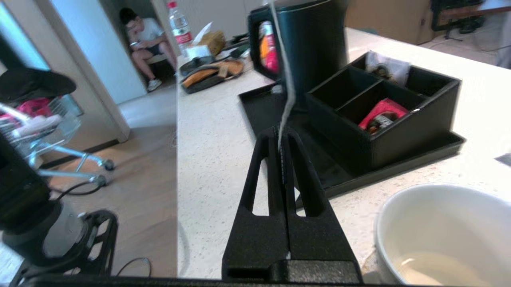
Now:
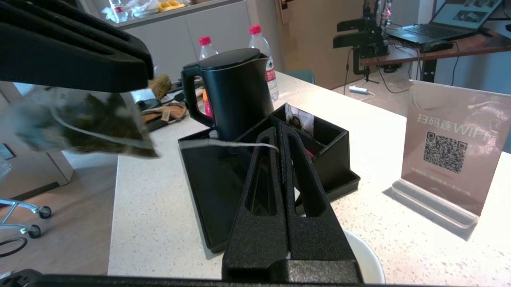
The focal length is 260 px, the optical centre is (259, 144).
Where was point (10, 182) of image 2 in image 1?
[80, 136]
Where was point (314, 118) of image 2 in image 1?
[411, 67]
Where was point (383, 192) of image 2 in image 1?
[496, 159]
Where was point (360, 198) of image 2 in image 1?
[465, 164]
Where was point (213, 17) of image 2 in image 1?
out of view
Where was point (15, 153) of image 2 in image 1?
[84, 110]
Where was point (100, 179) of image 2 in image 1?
[153, 138]
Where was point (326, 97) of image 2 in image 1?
[406, 52]
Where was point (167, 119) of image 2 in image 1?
[224, 75]
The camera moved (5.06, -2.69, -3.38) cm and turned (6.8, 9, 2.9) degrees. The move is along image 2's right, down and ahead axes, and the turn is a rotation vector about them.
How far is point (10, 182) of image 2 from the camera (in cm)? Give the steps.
Match in image 1: (80, 136)
Lens distortion: small
With the camera's turn undone = (80, 136) rotated by (-6.8, -9, -2.9) degrees = (11, 180)
Parallax in y = 180 − 182 = -2 px, too small to triangulate
Depth by eye ≈ 211.7 cm
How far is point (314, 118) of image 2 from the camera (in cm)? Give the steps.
Match in image 1: (411, 67)
Lens distortion: small
With the camera's turn undone = (411, 67) rotated by (-6.8, -9, -2.9) degrees = (354, 98)
Parallax in x = 354 − 314 = 40 px
Pixels from centre = 354 − 259 = 95 px
Depth = (focal length × move right − pixels from centre × move ahead) ÷ parallax = (260 × 5.06 − 95 × (-3.38)) ÷ 40 = (1315.6 − (-321.1)) ÷ 40 = 1636.7 ÷ 40 = 40.9 cm
